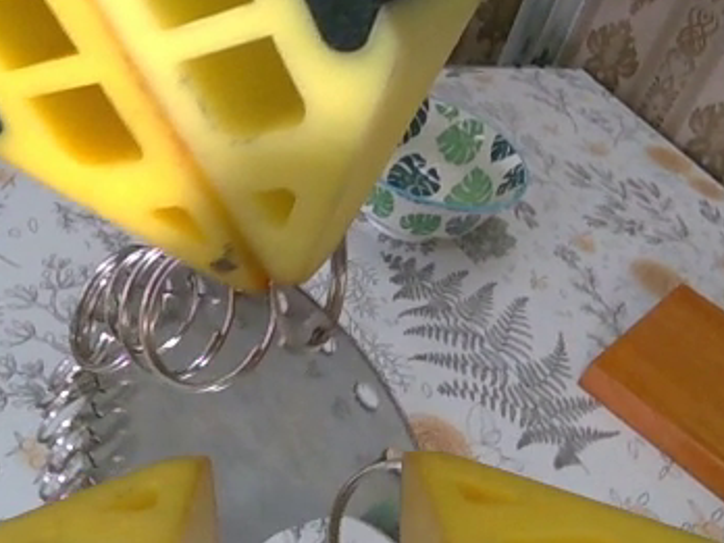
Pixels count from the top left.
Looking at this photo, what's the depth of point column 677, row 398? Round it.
44cm
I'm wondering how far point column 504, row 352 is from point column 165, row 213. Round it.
38cm
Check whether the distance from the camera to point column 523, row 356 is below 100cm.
yes
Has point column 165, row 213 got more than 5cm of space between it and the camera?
yes
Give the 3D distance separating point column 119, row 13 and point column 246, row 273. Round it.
3cm
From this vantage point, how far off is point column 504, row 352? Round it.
45cm
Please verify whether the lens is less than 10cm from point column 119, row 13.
yes
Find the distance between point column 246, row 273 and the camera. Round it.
9cm
